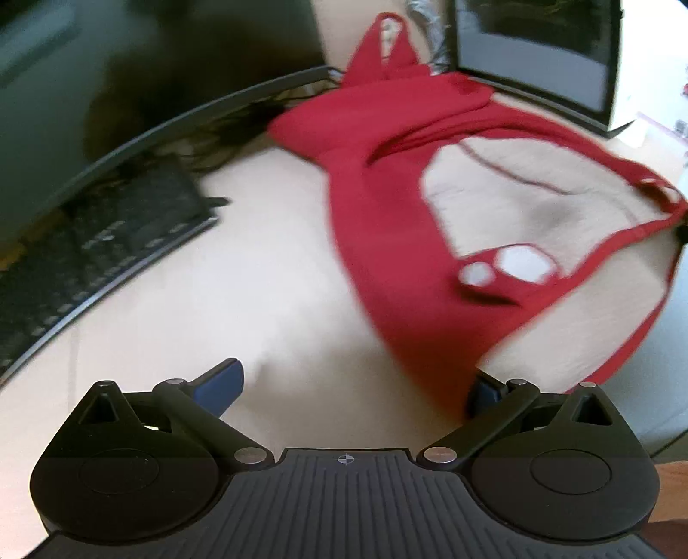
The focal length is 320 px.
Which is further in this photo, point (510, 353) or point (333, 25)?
point (333, 25)

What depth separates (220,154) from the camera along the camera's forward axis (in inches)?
16.72

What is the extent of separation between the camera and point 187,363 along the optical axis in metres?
0.195

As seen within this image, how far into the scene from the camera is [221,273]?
251mm

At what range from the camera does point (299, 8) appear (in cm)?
25.4

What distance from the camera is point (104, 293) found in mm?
239

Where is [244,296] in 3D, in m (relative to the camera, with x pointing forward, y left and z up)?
(0.230, 0.072, -0.010)

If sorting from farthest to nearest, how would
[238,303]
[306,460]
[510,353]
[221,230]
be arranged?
[221,230] → [238,303] → [510,353] → [306,460]

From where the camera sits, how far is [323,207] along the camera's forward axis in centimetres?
29.0

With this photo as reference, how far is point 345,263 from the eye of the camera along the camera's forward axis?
229mm

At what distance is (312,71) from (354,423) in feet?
1.135

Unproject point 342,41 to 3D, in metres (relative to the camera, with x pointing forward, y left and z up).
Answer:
(0.474, 0.001, 0.444)

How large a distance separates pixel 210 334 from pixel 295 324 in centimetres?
6.3

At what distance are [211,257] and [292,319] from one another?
0.110m

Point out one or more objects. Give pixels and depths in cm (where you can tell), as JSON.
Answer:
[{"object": "red garment", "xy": [387, 223]}, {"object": "dark monitor", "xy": [537, 55], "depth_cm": 36.9}, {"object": "light wooden desk", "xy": [240, 275], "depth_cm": 24.5}, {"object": "black keyboard", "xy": [86, 253], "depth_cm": 24.8}]

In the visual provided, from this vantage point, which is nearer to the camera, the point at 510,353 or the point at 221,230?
the point at 510,353

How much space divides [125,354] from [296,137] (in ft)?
0.923

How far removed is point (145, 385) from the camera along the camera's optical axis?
7.36 inches
